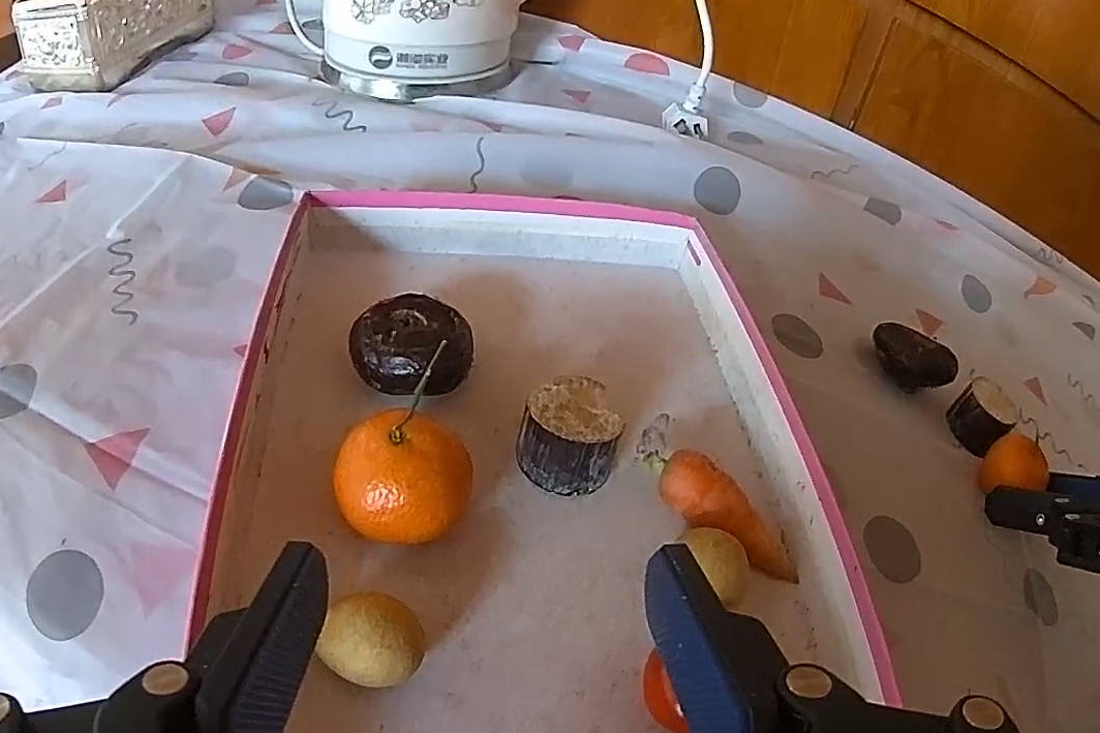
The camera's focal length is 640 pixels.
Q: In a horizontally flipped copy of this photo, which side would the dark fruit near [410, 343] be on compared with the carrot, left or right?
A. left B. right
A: B
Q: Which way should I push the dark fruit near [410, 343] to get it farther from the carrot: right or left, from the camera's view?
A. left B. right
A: A
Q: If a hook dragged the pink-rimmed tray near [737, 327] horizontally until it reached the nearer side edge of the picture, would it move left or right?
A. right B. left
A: A
